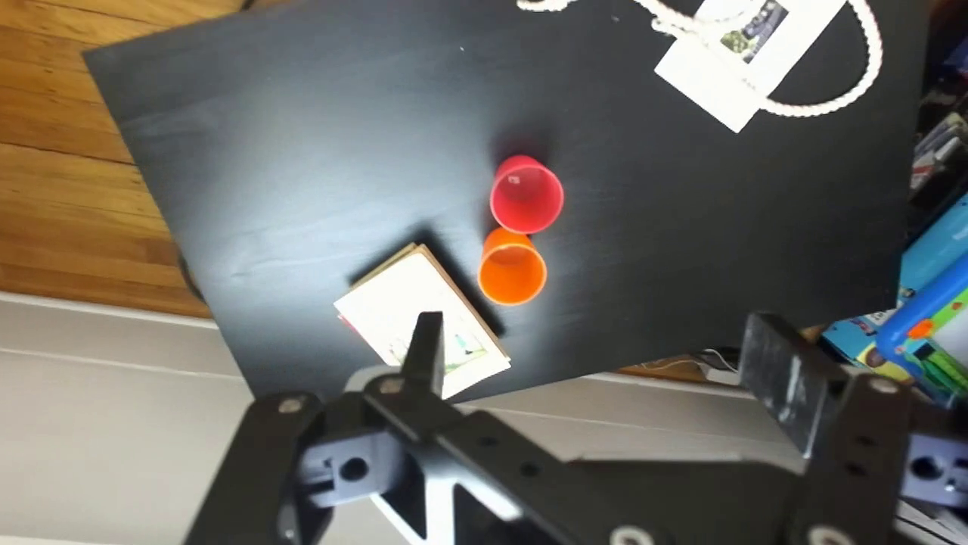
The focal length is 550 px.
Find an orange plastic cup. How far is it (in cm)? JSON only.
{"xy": [512, 275], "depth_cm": 65.6}
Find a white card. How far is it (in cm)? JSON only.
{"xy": [761, 50], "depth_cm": 60.4}
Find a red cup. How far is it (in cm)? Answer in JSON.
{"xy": [525, 191], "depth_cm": 66.5}
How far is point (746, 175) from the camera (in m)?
0.671
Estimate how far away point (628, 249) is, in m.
0.708
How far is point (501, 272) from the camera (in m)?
0.662
